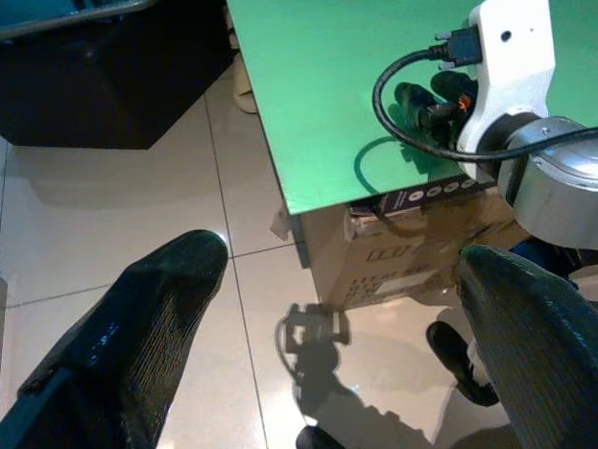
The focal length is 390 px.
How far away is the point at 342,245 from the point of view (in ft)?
1.575

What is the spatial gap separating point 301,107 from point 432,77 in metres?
0.130

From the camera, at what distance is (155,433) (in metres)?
0.072

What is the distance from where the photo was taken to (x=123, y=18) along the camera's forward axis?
741mm

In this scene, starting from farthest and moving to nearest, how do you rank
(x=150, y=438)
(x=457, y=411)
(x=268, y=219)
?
(x=268, y=219) → (x=457, y=411) → (x=150, y=438)

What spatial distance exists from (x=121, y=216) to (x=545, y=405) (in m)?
0.944

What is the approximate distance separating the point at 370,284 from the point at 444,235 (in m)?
0.190

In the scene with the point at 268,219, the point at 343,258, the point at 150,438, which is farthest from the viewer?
the point at 268,219

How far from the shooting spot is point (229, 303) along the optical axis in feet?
2.748

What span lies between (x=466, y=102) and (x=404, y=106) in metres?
0.073

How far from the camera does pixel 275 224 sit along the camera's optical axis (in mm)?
899

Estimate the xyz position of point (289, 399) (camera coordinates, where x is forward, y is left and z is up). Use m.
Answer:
(0.771, 0.018, -0.346)

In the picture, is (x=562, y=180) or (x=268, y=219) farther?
(x=268, y=219)

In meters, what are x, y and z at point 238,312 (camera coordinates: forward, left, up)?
(0.831, 0.128, -0.187)

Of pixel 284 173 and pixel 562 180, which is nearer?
pixel 562 180

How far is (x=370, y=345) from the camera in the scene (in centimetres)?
80.8

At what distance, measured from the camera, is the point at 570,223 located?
21.8cm

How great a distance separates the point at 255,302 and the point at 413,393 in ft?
1.203

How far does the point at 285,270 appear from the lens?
0.864 m

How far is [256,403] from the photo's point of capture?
2.520 ft

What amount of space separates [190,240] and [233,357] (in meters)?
0.763

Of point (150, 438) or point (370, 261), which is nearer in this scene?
point (150, 438)

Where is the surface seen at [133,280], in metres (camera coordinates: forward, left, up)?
(0.072, 0.030, -0.010)
